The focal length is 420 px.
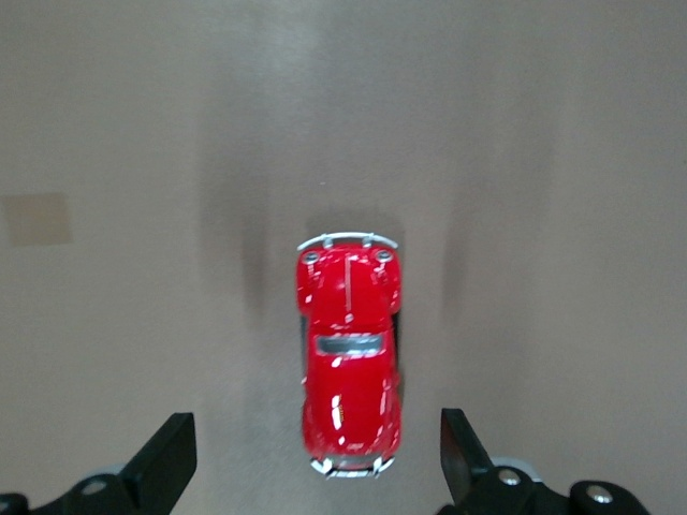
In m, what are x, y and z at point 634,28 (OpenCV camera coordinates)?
(0.124, -0.100, 0.177)

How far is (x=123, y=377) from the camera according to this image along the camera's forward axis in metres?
0.202

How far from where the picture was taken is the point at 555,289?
196 mm

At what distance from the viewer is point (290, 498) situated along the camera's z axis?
21.4 centimetres

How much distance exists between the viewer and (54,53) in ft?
0.580

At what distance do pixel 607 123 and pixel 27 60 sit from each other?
0.834 ft

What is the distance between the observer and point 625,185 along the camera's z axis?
0.188 m

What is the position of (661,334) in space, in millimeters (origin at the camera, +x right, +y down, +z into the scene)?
(154, 35, 201)

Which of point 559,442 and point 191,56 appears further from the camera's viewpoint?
point 559,442

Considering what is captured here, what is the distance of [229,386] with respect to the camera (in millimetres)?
203

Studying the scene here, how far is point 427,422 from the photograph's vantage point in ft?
0.681

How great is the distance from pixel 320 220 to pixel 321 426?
8.9cm

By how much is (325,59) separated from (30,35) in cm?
12.5

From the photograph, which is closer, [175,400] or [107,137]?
[107,137]

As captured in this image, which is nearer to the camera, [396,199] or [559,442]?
[396,199]

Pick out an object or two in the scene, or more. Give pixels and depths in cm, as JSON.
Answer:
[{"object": "toy", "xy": [349, 359], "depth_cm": 16.7}]

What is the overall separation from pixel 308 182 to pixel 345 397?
0.308ft

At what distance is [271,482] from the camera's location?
21.2cm
